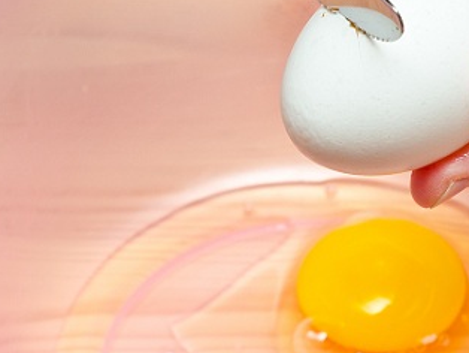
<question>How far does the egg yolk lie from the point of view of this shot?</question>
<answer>19.9 inches</answer>
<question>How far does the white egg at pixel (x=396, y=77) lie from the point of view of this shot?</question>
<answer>16.2 inches</answer>
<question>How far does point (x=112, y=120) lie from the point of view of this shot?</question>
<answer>21.4 inches</answer>
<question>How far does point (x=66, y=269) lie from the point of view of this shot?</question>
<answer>20.7 inches</answer>
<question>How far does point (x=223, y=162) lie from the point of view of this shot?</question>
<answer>22.1 inches</answer>
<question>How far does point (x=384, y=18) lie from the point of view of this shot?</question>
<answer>16.2 inches</answer>
